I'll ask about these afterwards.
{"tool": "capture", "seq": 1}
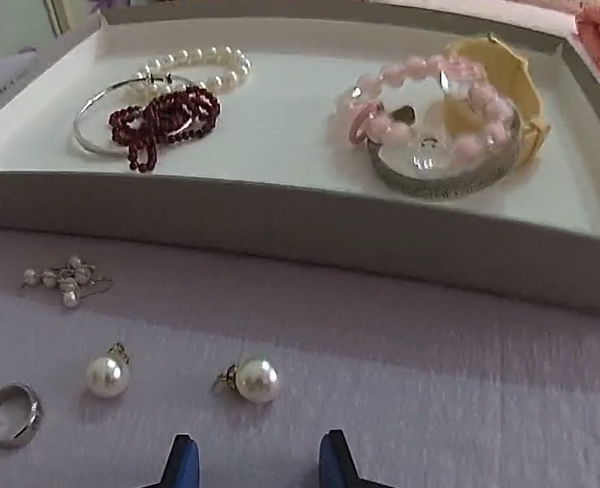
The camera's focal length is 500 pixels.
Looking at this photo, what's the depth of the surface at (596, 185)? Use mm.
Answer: Along the camera's viewing axis, the surface at (596, 185) is 202 millimeters out.
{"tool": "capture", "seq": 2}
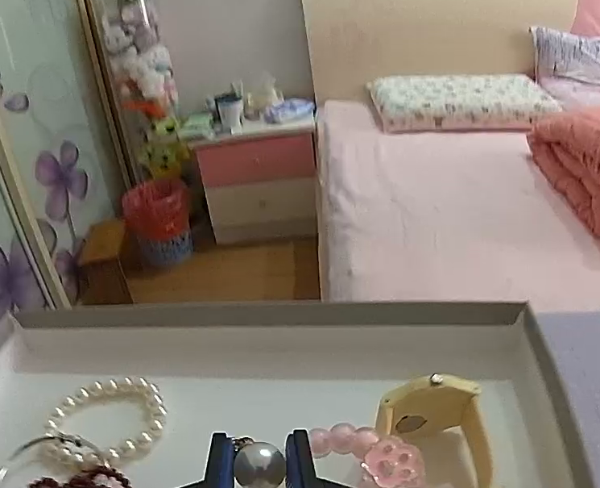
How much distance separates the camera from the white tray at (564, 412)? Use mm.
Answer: Along the camera's viewing axis, the white tray at (564, 412) is 183 millimeters out.
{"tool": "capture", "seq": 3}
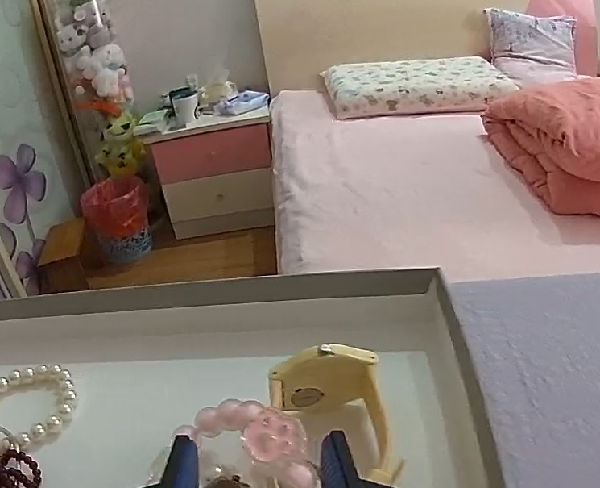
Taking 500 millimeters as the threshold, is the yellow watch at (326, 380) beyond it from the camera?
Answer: Nope.
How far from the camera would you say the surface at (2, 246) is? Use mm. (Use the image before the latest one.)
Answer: The photo places the surface at (2, 246) at a depth of 1263 millimeters.
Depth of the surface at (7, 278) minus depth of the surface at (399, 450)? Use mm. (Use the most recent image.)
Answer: Along the viewing axis, the surface at (7, 278) lies beyond the surface at (399, 450) by 1191 millimeters.
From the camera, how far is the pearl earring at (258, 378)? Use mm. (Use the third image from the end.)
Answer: The estimated depth of the pearl earring at (258, 378) from the camera is 132 millimeters.
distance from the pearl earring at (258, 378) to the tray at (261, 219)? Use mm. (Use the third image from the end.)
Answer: From the pearl earring at (258, 378) to the tray at (261, 219) it is 51 millimeters.
